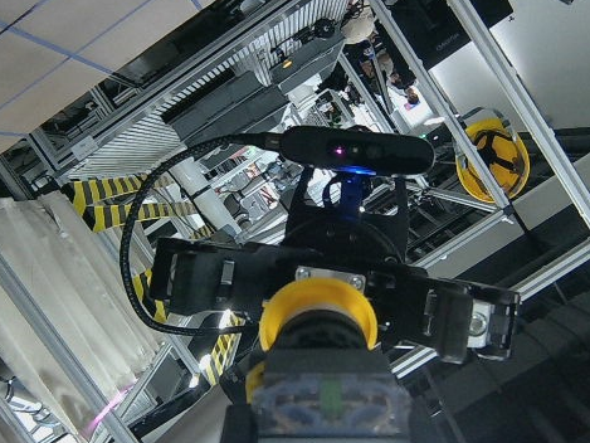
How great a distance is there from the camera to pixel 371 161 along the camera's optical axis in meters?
0.32

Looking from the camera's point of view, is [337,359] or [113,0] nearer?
[337,359]

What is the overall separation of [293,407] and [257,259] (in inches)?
4.92

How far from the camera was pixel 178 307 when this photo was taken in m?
0.23

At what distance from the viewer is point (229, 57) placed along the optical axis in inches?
76.74

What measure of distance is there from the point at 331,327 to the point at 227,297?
0.09m

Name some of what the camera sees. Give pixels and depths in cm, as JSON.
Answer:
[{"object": "cap", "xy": [318, 317], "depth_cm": 18.1}]

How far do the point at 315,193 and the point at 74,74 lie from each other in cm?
97.7

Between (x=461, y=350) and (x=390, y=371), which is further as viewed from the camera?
(x=461, y=350)

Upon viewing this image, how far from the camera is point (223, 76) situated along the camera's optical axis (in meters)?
2.12

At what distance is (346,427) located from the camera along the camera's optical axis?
0.14 m

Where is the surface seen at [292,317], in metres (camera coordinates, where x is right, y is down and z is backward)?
(-0.001, 0.031, -0.185)

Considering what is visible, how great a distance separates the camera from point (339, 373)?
140 millimetres

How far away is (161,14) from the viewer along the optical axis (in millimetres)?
1153

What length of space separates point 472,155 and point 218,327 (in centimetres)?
157.7

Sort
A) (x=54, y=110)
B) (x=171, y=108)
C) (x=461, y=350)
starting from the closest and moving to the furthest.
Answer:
(x=461, y=350) → (x=54, y=110) → (x=171, y=108)

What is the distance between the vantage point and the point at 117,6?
98.4 cm

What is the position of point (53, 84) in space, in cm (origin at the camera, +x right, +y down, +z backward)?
(-47.2, -26.7, -112.9)
